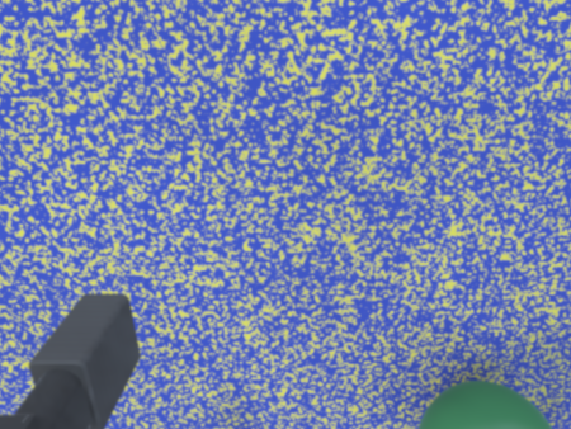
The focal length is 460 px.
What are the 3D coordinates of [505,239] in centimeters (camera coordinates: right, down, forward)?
(7.2, 0.8, 14.4)

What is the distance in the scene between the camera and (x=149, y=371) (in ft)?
0.574

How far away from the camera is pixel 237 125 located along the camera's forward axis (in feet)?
0.435

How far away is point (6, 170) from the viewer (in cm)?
14.3

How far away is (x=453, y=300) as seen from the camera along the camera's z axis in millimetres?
156

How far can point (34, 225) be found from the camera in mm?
151

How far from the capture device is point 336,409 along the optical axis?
0.591 ft

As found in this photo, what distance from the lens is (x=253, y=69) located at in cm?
12.5

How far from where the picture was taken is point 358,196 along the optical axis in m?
0.140

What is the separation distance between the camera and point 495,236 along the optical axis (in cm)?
14.4

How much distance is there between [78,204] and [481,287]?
0.132 m

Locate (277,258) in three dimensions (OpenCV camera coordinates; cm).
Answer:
(-0.2, 1.4, 15.2)

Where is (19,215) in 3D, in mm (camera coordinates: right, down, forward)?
(-80, 0, 149)
